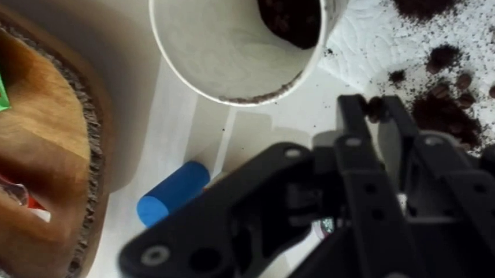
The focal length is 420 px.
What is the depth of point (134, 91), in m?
0.37
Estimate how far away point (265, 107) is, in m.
0.33
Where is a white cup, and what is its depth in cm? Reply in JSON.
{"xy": [237, 64], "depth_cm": 24.2}
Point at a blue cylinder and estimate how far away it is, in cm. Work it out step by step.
Position in the image: (183, 185)
Endpoints: (140, 218), (205, 168)
Size in pixels = √((205 - 140)² + (218 - 168)²) = 82 px
Real size ≈ 6.5 cm
Depth = focal length × real size / size in pixels = 420 × 6.5 / 82 = 33.3 cm
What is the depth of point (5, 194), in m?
0.42
